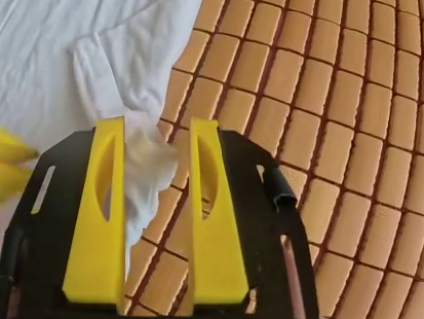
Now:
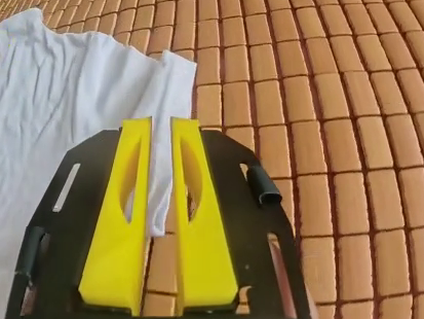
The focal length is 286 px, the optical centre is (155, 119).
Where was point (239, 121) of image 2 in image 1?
[360, 190]
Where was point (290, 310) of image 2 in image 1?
on the gripper
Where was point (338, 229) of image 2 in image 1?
out of view
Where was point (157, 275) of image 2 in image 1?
out of view
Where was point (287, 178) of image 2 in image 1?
[379, 272]
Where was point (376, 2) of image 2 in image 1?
out of view
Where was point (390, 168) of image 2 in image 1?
out of view
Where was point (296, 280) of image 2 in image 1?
on the gripper
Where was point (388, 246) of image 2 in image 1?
out of view
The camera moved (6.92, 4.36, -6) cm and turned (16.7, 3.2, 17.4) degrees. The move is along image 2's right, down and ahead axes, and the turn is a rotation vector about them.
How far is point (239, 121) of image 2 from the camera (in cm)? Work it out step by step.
Match in image 1: (360, 190)
Lens distortion: too large to triangulate
Estimated depth ≈ 19.8 cm
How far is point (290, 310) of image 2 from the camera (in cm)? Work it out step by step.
Match in image 1: it moves with the camera, so can't triangulate
Estimated depth ≈ 5.2 cm
